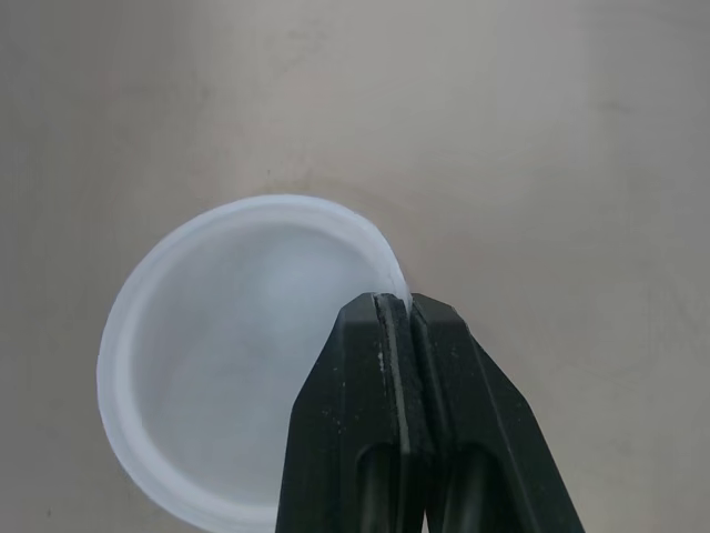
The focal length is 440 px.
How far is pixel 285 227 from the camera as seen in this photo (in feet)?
0.307

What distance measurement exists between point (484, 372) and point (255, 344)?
0.060 meters

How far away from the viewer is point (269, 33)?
0.124m

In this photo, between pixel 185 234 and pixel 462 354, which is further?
pixel 185 234

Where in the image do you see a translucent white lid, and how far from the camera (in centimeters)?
(215,345), 10.3 centimeters

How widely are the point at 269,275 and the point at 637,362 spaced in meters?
0.095

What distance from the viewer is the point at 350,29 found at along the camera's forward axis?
0.407 feet

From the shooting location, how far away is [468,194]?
0.380 feet

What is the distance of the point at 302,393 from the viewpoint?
66 millimetres

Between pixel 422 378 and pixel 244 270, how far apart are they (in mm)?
54

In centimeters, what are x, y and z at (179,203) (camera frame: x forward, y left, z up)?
(11.8, 4.8, 1.7)

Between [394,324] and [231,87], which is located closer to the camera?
[394,324]

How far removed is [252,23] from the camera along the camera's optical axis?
124mm

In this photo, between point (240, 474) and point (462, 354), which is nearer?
point (462, 354)

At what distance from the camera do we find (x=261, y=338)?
0.352 feet

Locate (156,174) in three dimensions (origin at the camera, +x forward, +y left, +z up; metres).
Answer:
(0.118, 0.055, 0.025)

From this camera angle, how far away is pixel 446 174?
0.117 meters

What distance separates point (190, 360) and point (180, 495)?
2.7 centimetres
